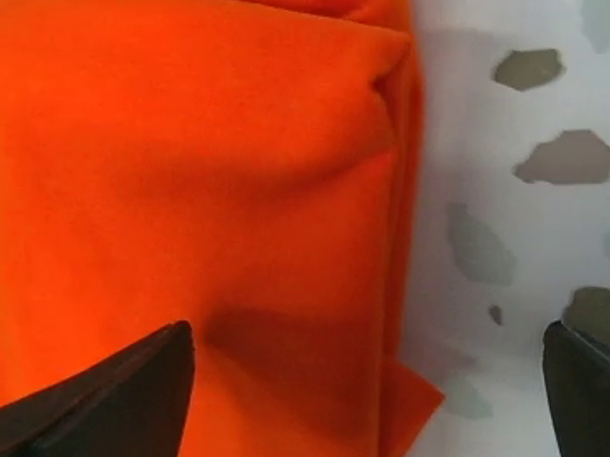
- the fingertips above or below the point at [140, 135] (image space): Below.
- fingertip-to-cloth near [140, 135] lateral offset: Left: 4.6 centimetres.
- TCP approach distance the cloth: 2.4 centimetres.
